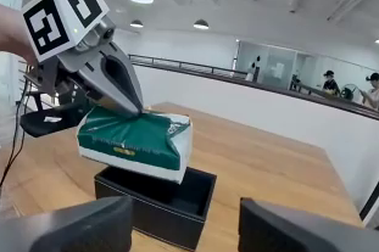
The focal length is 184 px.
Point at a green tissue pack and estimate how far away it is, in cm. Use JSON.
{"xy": [130, 139], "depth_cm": 22.7}
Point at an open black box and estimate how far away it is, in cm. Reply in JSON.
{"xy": [153, 204], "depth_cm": 27.5}
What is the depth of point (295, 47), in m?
5.39
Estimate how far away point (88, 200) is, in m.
0.35
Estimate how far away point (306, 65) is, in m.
5.55
